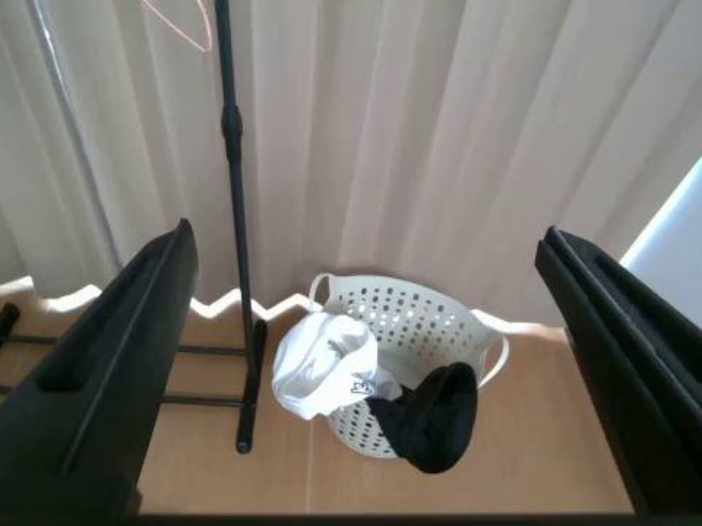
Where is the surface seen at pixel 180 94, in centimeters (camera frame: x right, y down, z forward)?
(-36.7, -36.2, 101.3)

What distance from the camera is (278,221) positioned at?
50.46 inches

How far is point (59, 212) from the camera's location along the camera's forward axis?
4.199 feet

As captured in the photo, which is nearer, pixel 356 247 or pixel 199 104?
pixel 199 104

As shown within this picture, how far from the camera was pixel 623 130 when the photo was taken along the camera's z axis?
3.578ft

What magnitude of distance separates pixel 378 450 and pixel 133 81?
1.041m

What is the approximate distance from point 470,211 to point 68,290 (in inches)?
48.95

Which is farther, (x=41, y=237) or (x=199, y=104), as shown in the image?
(x=41, y=237)

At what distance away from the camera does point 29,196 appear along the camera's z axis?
1210mm

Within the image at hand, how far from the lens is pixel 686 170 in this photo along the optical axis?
116.1cm

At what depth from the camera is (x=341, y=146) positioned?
1.132 metres

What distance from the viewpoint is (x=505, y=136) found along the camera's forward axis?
1.103 m

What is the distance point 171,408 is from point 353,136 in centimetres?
87.1

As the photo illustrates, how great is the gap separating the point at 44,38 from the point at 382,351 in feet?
3.734

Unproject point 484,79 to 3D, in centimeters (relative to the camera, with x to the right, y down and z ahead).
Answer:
(27.4, -37.9, 100.1)

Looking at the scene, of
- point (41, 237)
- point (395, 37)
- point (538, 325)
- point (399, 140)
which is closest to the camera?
point (395, 37)

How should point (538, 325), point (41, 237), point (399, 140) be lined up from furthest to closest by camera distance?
point (538, 325), point (41, 237), point (399, 140)

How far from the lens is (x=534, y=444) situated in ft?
4.503

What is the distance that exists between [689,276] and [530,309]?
1.626 ft

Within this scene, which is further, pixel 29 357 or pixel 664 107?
pixel 29 357

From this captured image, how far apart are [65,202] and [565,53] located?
1245 millimetres

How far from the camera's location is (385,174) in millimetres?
1201

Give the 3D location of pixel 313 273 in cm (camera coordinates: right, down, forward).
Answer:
(-12.0, 3.3, 149.3)
